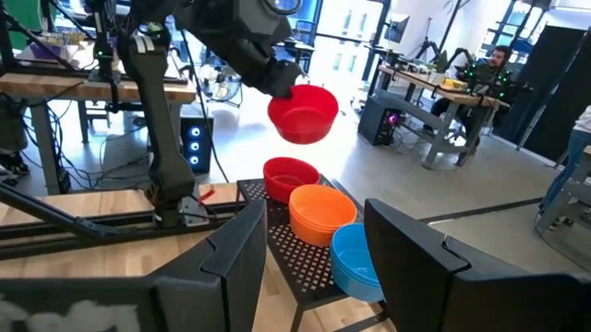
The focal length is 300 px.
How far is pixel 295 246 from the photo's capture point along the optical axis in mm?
506

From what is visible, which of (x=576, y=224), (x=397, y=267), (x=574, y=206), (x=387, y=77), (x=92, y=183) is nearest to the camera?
(x=397, y=267)

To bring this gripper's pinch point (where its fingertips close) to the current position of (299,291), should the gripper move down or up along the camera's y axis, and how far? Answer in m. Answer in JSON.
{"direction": "down", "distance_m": 0.164}

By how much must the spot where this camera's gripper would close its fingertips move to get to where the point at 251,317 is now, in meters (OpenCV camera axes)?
(-0.022, 0.025, -0.025)

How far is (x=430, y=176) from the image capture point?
3.254 m

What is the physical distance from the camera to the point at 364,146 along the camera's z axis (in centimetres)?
367.4

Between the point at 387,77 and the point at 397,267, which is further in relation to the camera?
the point at 387,77

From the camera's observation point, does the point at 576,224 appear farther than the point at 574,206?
Yes

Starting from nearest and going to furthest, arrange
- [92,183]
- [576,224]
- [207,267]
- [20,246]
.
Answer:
[207,267], [20,246], [92,183], [576,224]

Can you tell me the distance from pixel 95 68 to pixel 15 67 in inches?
11.82

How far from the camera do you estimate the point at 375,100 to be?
3.661 meters

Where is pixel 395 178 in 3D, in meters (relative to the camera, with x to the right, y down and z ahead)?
(1.035, 0.147, 3.054)

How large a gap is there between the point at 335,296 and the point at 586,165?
2881 millimetres

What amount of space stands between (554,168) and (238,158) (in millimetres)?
4451

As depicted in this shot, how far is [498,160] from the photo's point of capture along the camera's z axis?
4.059 metres

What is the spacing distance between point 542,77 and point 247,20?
5.288m

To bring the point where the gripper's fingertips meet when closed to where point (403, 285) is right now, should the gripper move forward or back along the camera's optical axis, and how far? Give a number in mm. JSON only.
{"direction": "back", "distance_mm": 29}

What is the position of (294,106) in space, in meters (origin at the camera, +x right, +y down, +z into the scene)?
(0.001, -0.088, 0.461)

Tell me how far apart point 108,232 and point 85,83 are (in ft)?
3.507

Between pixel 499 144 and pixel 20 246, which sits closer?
pixel 20 246

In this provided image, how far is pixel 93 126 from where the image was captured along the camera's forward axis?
2.682 meters

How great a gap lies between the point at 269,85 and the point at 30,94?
1.357m

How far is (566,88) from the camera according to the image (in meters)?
3.968

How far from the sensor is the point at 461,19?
3.781 meters

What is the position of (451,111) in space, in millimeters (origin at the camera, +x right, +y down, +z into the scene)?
(1643, -553, 3123)

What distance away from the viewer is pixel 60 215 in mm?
536

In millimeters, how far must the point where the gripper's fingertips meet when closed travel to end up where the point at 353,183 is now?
2753
